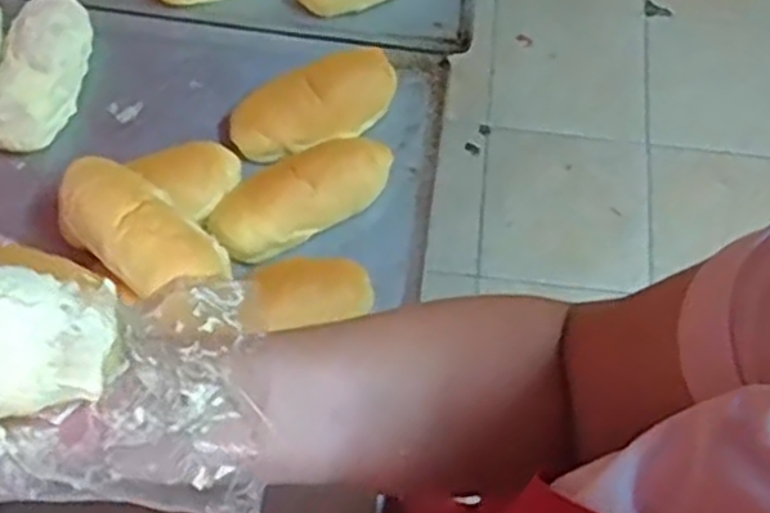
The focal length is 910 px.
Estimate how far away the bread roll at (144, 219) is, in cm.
63.5
